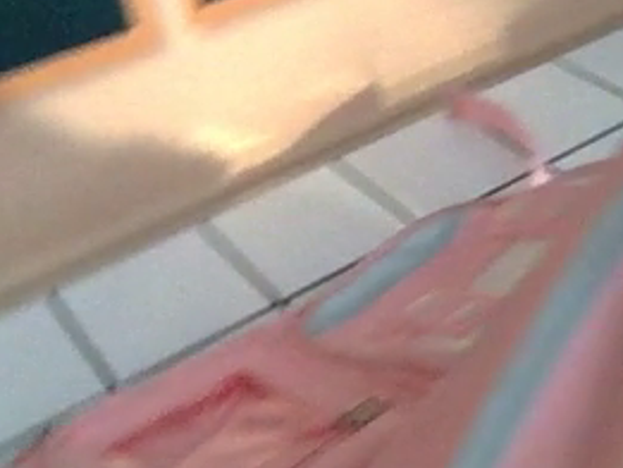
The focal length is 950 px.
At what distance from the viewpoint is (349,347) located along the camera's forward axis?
43.5cm

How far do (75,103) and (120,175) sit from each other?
0.177ft

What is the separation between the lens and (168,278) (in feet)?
1.863

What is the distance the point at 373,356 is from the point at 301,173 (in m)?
0.237

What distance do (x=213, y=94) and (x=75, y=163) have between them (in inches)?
3.75

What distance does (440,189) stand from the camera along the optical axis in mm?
600

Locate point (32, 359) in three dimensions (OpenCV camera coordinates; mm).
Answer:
(-150, 69, 530)

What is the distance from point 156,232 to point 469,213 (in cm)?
20.4

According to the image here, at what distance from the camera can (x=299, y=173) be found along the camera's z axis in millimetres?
641

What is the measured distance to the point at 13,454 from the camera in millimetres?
476

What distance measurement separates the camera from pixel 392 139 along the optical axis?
25.71 inches

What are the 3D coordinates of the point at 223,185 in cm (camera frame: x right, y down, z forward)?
(-5.6, -3.1, 64.1)

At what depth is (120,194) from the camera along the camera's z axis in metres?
0.610

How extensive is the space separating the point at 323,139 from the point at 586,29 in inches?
9.93

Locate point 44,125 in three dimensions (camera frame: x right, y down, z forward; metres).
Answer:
(-0.150, -0.060, 0.567)

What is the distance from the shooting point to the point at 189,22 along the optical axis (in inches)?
23.05

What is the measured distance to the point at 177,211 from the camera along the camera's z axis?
62.4cm

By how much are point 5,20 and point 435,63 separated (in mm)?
300
